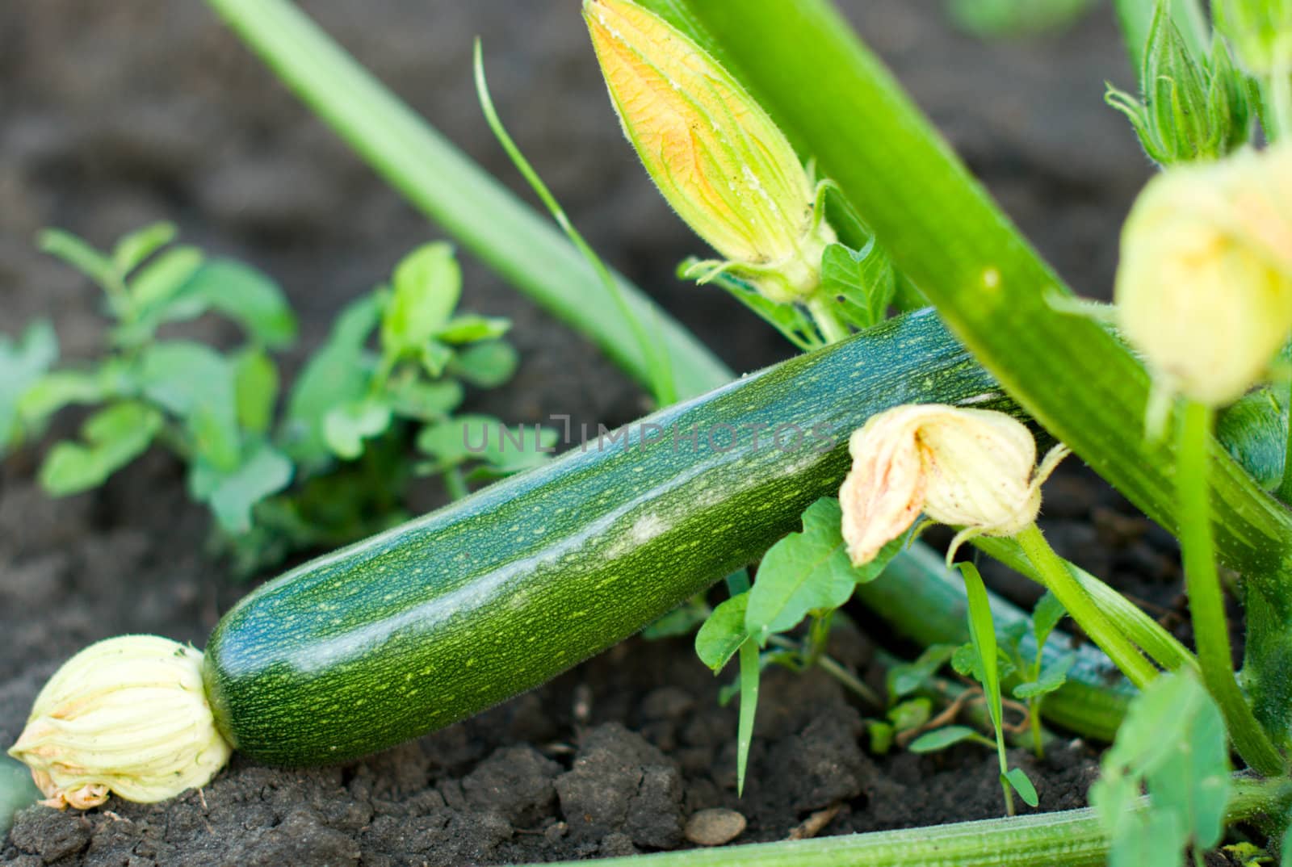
dist the zucchini plant stalk located at (1211, 592) to the orange-tinged flower bud located at (123, 724) ... 0.243 metres
Distance (the zucchini located at (560, 557), the squash flower at fruit tip located at (940, 475)) ... 0.094 metres
range to the squash flower at fruit tip located at (940, 475) ... 0.371 metres
